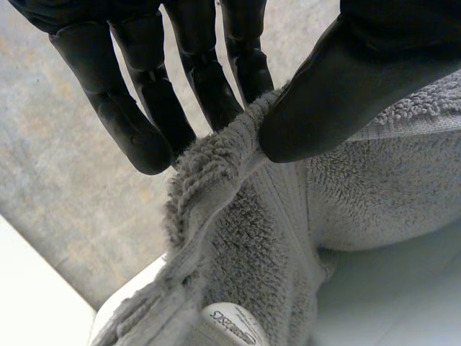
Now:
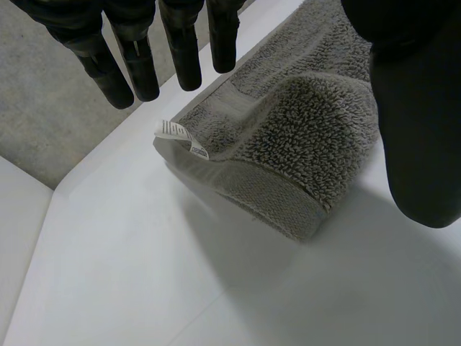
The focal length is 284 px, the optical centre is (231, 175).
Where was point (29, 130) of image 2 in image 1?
[90, 256]
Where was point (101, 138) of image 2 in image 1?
[145, 265]
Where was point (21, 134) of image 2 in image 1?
[83, 259]
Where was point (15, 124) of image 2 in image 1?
[81, 251]
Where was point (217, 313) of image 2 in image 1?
out of view
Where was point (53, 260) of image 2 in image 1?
out of view
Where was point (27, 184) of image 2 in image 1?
[78, 306]
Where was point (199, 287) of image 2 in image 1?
out of view
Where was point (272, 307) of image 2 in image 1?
out of view
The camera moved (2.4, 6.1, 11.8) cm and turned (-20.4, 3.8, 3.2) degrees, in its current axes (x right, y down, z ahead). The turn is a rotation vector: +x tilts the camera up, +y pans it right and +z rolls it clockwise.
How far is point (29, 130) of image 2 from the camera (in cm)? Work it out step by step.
In image 1: (90, 256)
Lens distortion: small
Corrected for the turn = (90, 256) rotated by (20.4, -3.8, -3.2) degrees = (74, 162)
Parallax in x = 74 - 29 = 45 px
Pixels from centre = 74 - 231 = -157 px
Depth = (focal length * move right - pixels from centre * move ahead) / parallax = (284 * 2.4 - (-157) * 11.8) / 45 = (681.6 - (-1852.6)) / 45 = 2534.2 / 45 = 56.3 cm
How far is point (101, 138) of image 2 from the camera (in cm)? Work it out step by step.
In image 1: (145, 265)
Lens distortion: small
Corrected for the turn = (145, 265) rotated by (20.4, -3.8, -3.2) degrees = (131, 167)
Parallax in x = 131 - 101 = 30 px
Pixels from centre = 131 - 231 = -100 px
Depth = (focal length * move right - pixels from centre * move ahead) / parallax = (284 * 2.4 - (-100) * 11.8) / 30 = (681.6 - (-1180)) / 30 = 1861.6 / 30 = 62.1 cm
